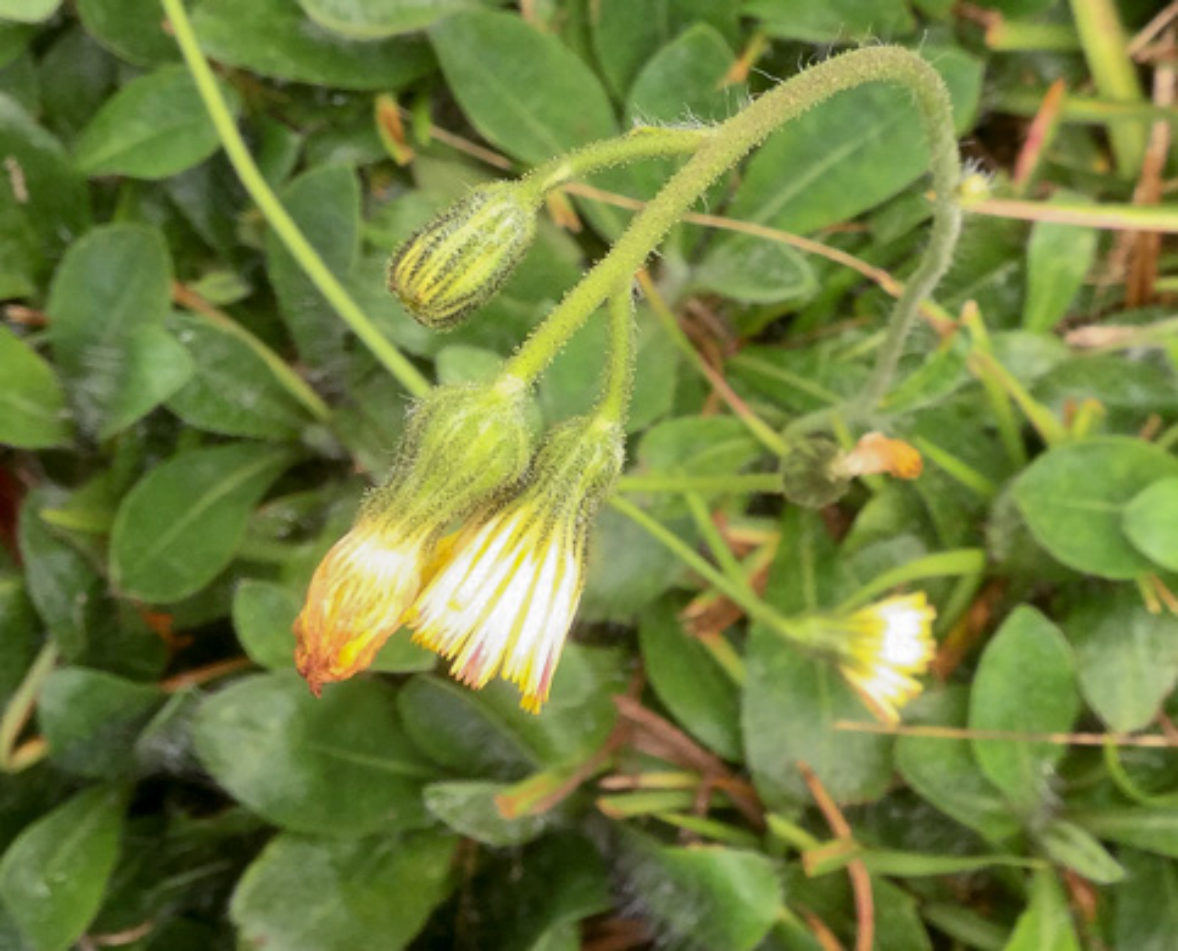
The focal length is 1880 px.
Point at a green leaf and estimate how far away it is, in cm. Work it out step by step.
Pixel: (313, 754)
Endpoints: (196, 718), (418, 788)
Apparent size = sqrt((418 - 196)**2 + (788 - 718)**2) = 233 px
True size ~ 1.9 cm
Distance from the camera = focal length * true size / apparent size = 1880 * 1.9 / 233 = 15.3 cm
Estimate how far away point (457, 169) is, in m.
0.17
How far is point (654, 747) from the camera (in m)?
0.16
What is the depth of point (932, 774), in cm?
15.4
